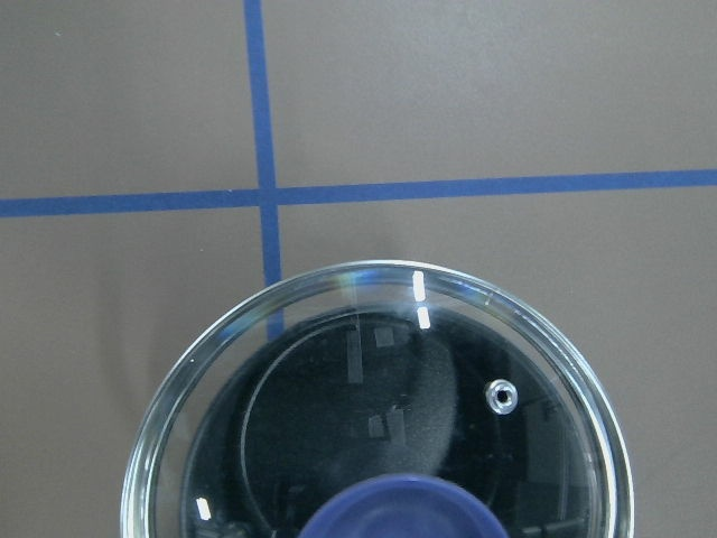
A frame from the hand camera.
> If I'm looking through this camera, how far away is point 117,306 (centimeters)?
30.8 centimeters.
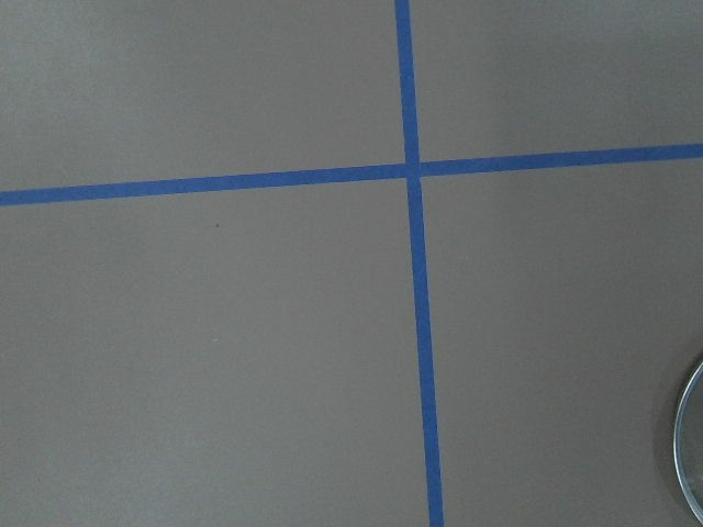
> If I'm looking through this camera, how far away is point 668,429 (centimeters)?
36.2 centimeters.
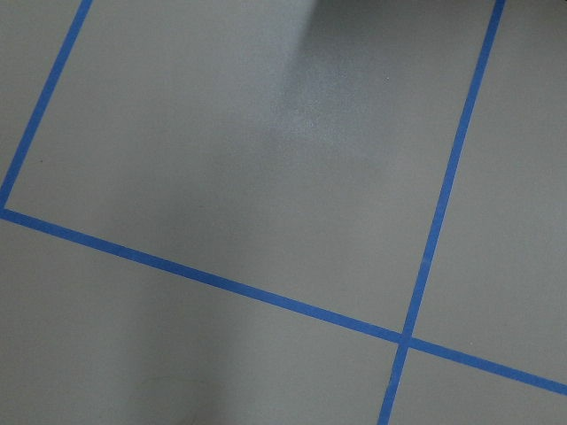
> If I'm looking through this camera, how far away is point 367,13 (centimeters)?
42.4 centimeters.
